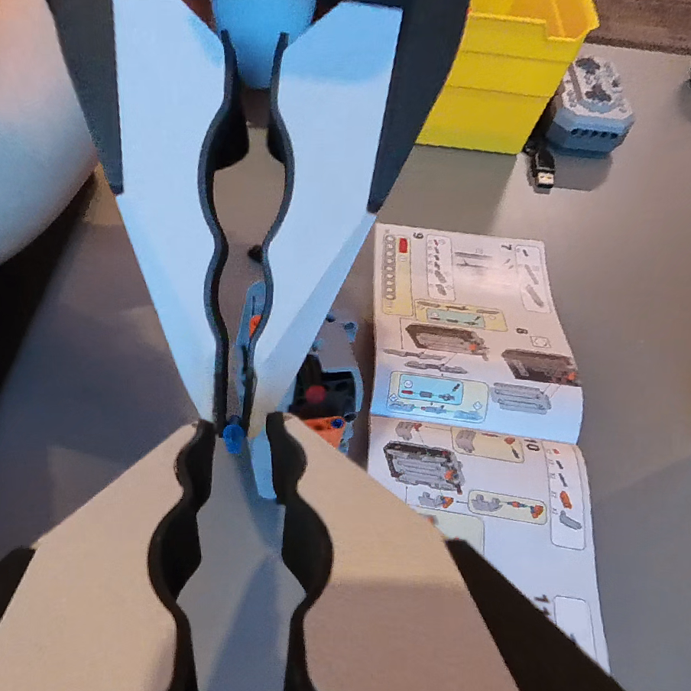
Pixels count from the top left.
(1) Which one is less deep in the scene, the spot at (495, 118) or the spot at (25, 378)?
Solution: the spot at (25, 378)
(2) What's the z-distance of the spot at (485, 261) from the camera?
Solution: around 48.8cm
(3) What's the distance from my viewpoint to the spot at (248, 273)?
Solution: around 44.5cm
